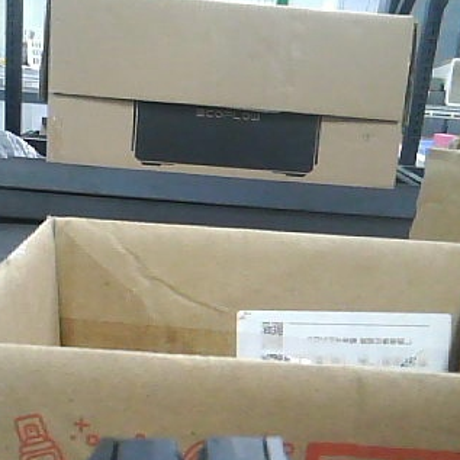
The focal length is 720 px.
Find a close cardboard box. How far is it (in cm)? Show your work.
Pixel: (166, 81)
Edges: (46, 74), (403, 103)
Size in pixels = sqrt((403 - 46)^2 + (103 - 74)^2) = 358 px
True size: about 46.7 cm
Depth = focal length * true size / size in pixels = 720 * 46.7 / 358 = 93.9 cm
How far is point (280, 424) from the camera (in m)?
0.198
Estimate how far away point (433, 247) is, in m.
0.346
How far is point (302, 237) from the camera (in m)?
0.343
